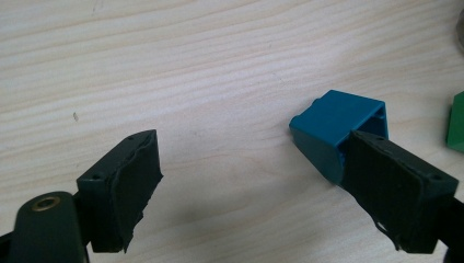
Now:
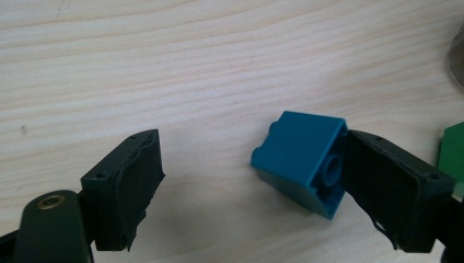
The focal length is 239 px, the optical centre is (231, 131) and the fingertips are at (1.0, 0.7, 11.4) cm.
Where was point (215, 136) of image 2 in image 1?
[242, 113]
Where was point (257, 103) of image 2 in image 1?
[278, 82]
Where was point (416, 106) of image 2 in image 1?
[426, 78]
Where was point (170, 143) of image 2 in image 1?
[203, 120]
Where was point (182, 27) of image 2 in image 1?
[204, 18]
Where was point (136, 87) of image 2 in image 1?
[168, 73]
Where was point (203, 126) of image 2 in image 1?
[231, 105]
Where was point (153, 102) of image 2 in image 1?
[185, 86]
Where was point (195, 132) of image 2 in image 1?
[224, 110]
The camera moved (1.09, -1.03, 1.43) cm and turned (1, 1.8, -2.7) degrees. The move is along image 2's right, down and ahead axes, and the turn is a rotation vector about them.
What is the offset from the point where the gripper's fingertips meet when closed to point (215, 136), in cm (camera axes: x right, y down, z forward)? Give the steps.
In image 1: (242, 113)
Lens distortion: small
Without the rotation = (242, 113) rotated by (-1, -1.8, 2.7) degrees = (235, 118)
Disparity in x = 235 − 215 = 20 px
Pixels from centre = 235 − 231 = 4 px
Depth = (focal length × move right − pixels from centre × move ahead) ÷ disparity = (239 × 1.09 − 4 × 1.43) ÷ 20 = (260.51 − 5.72) ÷ 20 = 254.79 ÷ 20 = 12.7 cm
Right of the camera = (x − centre x) × depth ÷ focal length = (215 − 231) × 12.7 ÷ 239 = -0.9 cm
Down from the camera = (y − centre y) × depth ÷ focal length = (136 − 131) × 12.7 ÷ 239 = 0.3 cm
Offset = (right, down, depth) − fingertips = (-0.9, 0.3, 12.7) − (1.0, 0.7, 11.4) = (-1.9, -0.4, 1.3) cm
Between the fingers? no
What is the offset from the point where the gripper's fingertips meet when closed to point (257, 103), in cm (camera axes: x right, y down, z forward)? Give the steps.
In image 1: (278, 82)
Lens distortion: small
Without the rotation = (278, 82) rotated by (-1, -1.8, 2.7) degrees = (272, 89)
Disparity in x = 272 − 257 = 15 px
Pixels from centre = 272 − 231 = 41 px
Depth = (focal length × move right − pixels from centre × move ahead) ÷ disparity = (239 × 1.09 − 41 × 1.43) ÷ 15 = (260.51 − 58.63) ÷ 15 = 201.88 ÷ 15 = 13.5 cm
Right of the camera = (x − centre x) × depth ÷ focal length = (257 − 231) × 13.5 ÷ 239 = 1.5 cm
Down from the camera = (y − centre y) × depth ÷ focal length = (103 − 131) × 13.5 ÷ 239 = -1.6 cm
Offset = (right, down, depth) − fingertips = (1.5, -1.6, 13.5) − (1.0, 0.7, 11.4) = (0.5, -2.3, 2.1) cm
Between the fingers? no
